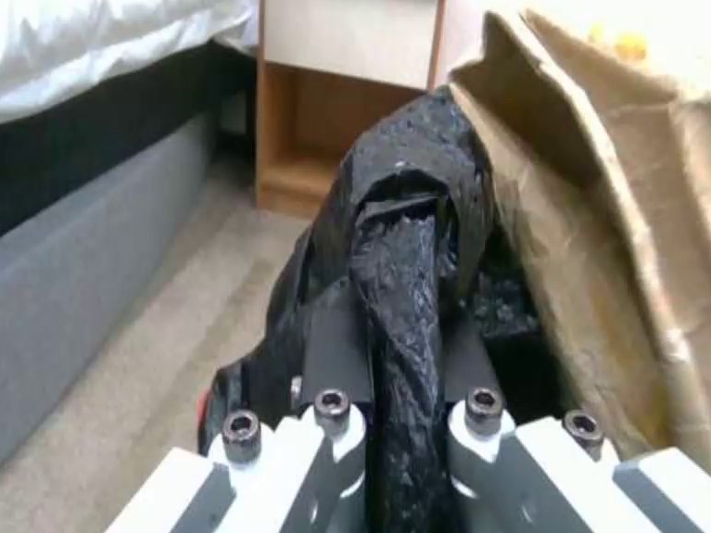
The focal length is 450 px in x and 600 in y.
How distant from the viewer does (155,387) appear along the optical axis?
0.654 metres

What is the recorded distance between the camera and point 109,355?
0.686m

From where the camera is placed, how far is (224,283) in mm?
881

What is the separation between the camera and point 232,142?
143.5 centimetres

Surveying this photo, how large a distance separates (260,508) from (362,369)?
0.131ft

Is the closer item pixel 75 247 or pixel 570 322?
pixel 570 322

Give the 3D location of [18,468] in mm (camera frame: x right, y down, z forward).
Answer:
(-406, 182, 522)

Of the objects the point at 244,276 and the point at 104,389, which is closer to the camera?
the point at 104,389

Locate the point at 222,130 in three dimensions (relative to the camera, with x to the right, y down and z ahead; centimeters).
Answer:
(-41.8, -32.0, 142.5)

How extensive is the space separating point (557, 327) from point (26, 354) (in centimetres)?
61.9

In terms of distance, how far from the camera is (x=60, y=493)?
1.660 ft

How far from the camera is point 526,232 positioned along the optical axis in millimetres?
137

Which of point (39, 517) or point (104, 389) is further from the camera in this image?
point (104, 389)

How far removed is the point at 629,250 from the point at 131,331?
0.764m

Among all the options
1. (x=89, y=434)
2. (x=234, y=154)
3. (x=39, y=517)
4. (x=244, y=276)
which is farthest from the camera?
(x=234, y=154)

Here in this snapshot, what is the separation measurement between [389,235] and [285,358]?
0.164 feet

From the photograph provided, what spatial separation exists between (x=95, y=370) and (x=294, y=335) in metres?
0.647

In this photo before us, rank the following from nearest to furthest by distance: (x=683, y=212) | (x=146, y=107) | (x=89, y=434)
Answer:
(x=683, y=212), (x=89, y=434), (x=146, y=107)

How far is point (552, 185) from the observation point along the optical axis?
0.137 metres

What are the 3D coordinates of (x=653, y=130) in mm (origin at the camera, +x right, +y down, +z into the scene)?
(78, -27, 122)

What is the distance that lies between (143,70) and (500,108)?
2.382 ft

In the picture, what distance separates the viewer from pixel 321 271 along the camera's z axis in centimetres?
14.5

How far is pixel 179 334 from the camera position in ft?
2.454
